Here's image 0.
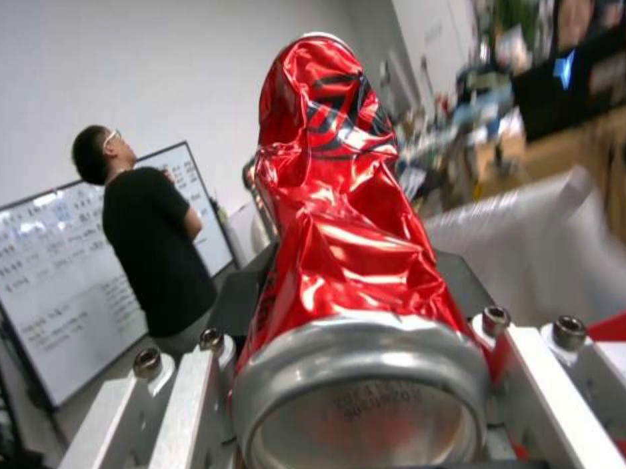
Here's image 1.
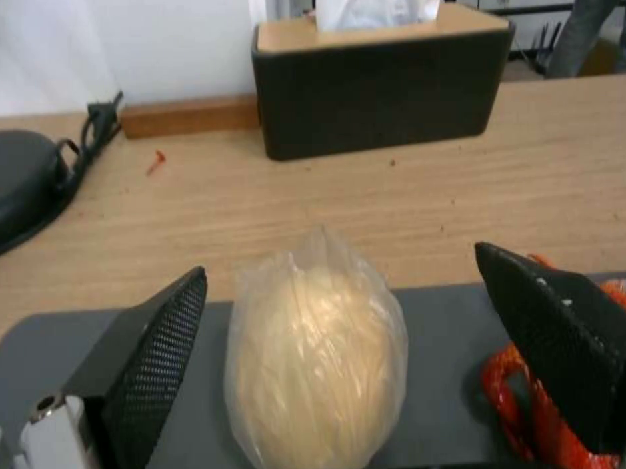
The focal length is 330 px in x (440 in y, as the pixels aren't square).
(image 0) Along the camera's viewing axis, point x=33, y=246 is 1.9 m out.
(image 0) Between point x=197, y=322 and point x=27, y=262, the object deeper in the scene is point x=27, y=262.
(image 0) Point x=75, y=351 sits 1.9 m from the camera.
